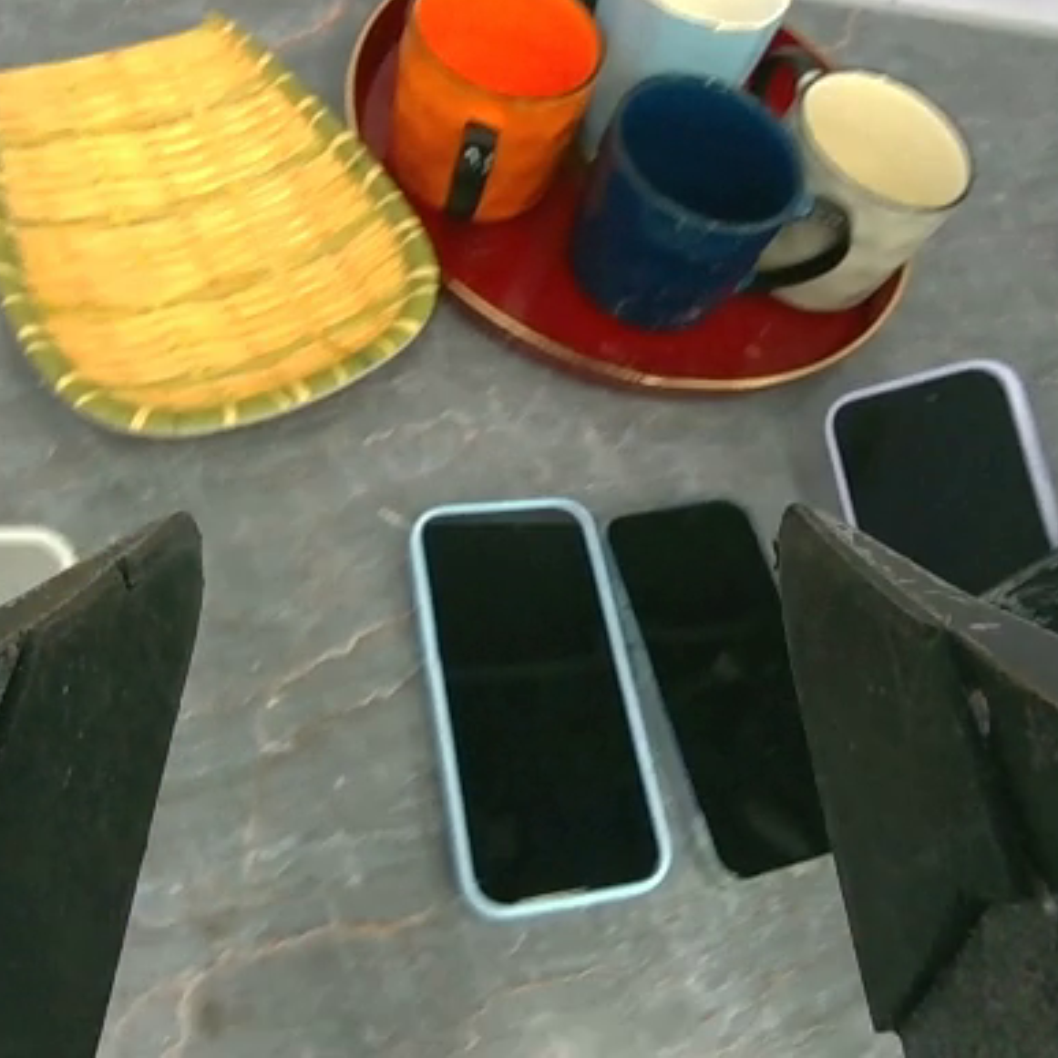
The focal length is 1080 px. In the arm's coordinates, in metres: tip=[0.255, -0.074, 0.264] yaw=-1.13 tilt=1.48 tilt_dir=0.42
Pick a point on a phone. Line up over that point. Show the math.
Phone: at (545, 750)
Where the gripper would land: (315, 879)
Error right in the image ≈ 0.077 m
Error up in the image ≈ 0.044 m
Image right, in the arm's axes = (cos(yaw), sin(yaw)) = (cos(-1.13), sin(-1.13)) = (0.427, -0.904)
Image up, in the arm's axes = (-sin(yaw), cos(yaw)) = (0.904, 0.427)
Move = error right × image right + error up × image up = 0.077 × (0.427, -0.904) + 0.044 × (0.904, 0.427) = (0.073, -0.051) m
New position = tip + move = (0.255, -0.074) + (0.073, -0.051) = (0.328, -0.125) m
Distance to move = √(0.073² + (-0.051)²) = 0.089 m
Lined up to begin with (within 0.02 m)? 0.089 ≥ 0.02, so no
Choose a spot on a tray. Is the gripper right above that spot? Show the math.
Tray: at (203, 258)
Where the gripper would land: (315, 879)
Error right in the image ≈ -0.072 m
Error up in the image ≈ 0.243 m
Image right, in the arm's axes = (cos(yaw), sin(yaw)) = (cos(-1.13), sin(-1.13)) = (0.427, -0.904)
Image up, in the arm's axes = (-sin(yaw), cos(yaw)) = (0.904, 0.427)
Move = error right × image right + error up × image up = -0.072 × (0.427, -0.904) + 0.243 × (0.904, 0.427) = (0.189, 0.169) m
New position = tip + move = (0.255, -0.074) + (0.189, 0.169) = (0.444, 0.095) m
Distance to move = √(0.189² + 0.169²) = 0.254 m
Lined up (within 0.02 m)? 0.254 ≥ 0.02, so no
